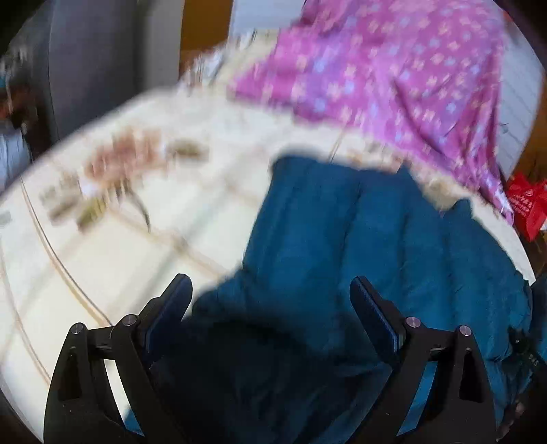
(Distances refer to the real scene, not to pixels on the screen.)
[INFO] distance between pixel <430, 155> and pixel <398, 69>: 36.7 cm
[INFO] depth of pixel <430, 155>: 61.2 cm
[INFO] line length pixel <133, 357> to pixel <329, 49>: 77.8 cm
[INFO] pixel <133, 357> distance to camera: 4.5 cm
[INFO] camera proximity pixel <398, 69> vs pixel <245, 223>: pixel <245, 223>
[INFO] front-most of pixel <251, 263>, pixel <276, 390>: pixel <276, 390>
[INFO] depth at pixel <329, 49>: 48.3 cm
